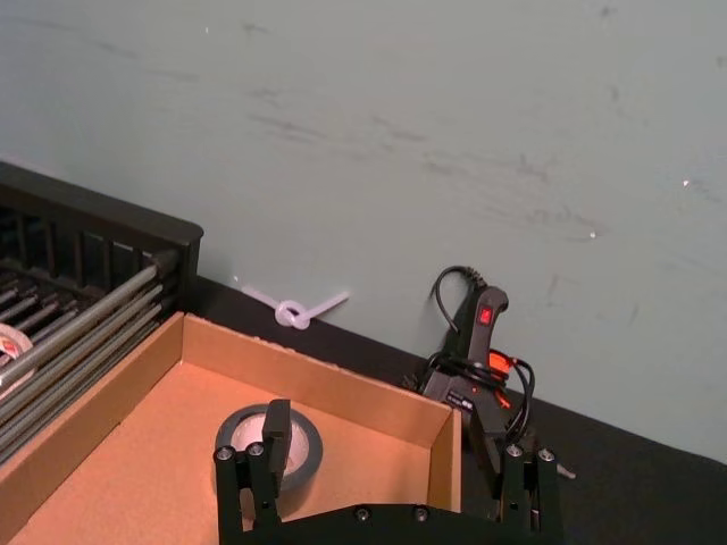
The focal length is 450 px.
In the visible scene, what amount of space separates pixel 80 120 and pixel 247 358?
0.27 metres

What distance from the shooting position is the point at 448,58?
0.29m

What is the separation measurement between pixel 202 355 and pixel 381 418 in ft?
0.43

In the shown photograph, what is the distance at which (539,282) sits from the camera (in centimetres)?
33.7

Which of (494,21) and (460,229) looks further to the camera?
(460,229)

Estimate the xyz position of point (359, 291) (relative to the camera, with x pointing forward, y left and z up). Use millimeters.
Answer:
(384, 6, -10)

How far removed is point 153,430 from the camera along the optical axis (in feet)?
0.87

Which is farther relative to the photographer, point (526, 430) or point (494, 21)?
point (526, 430)

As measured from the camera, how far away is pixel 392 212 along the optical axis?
34.5cm

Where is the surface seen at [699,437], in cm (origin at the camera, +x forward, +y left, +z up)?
(35.9, -27.0, -12.9)

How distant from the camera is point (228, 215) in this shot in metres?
0.39

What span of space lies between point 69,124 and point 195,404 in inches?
11.24

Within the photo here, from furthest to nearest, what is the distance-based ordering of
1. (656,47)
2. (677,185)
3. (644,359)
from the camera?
1. (644,359)
2. (677,185)
3. (656,47)

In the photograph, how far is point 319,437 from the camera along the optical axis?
0.26 meters

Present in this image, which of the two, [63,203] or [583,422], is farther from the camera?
[583,422]

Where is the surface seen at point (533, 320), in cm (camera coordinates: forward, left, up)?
(35.2, -13.2, -3.3)

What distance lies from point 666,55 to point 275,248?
0.995ft

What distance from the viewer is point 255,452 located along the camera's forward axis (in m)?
0.15

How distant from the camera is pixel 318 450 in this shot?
0.25 metres

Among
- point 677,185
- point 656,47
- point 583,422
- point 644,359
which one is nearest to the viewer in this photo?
point 656,47

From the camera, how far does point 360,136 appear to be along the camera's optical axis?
12.87 inches

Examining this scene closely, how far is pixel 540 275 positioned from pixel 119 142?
367 millimetres

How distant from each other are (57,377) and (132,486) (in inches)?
2.73
